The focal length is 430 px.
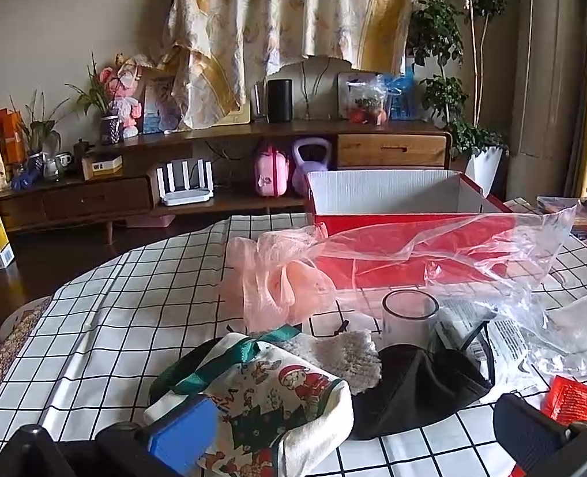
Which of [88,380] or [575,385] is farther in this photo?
[88,380]

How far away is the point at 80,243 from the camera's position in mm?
2032

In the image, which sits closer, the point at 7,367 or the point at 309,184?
the point at 7,367

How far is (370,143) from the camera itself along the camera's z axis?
72.36 inches

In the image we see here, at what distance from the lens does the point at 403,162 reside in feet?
6.16

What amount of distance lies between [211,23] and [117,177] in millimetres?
815

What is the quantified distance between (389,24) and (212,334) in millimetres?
1846

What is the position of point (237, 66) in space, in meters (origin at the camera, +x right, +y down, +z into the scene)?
(-0.272, -0.790, 1.870)

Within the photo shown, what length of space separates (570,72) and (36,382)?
7.112ft

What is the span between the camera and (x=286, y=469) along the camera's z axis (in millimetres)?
265

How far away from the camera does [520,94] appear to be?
1.82 meters

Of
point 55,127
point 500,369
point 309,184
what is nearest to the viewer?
point 500,369

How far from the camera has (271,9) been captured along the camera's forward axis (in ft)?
5.80

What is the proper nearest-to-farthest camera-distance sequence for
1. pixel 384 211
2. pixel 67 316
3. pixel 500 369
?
pixel 500 369
pixel 67 316
pixel 384 211

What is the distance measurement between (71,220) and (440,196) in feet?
5.84

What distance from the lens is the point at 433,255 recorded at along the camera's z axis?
423 millimetres

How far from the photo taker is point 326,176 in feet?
2.36

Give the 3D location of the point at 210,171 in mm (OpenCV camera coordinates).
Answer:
(-390, -316, 1987)

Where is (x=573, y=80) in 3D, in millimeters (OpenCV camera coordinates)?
(1253, -789, 1606)

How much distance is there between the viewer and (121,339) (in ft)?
1.59

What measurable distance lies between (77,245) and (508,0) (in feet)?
8.06

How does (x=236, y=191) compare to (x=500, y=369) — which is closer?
(x=500, y=369)

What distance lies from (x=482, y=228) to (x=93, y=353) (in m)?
0.45
